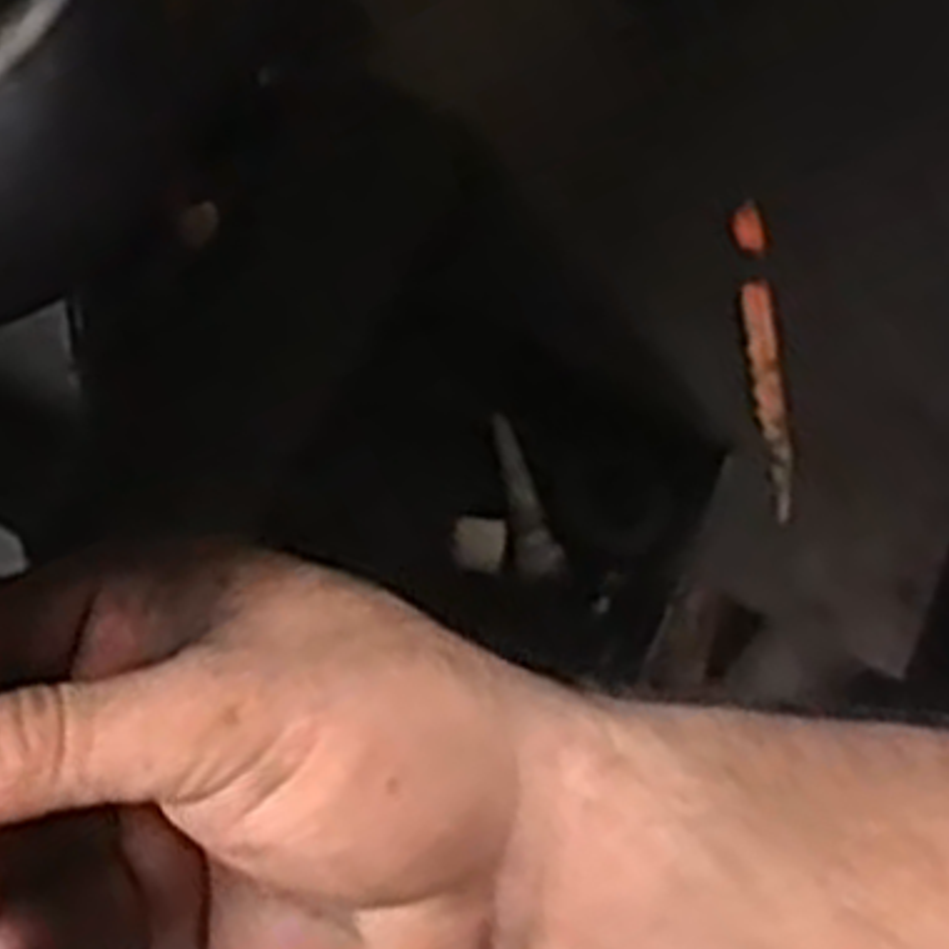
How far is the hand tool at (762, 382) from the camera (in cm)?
75.6
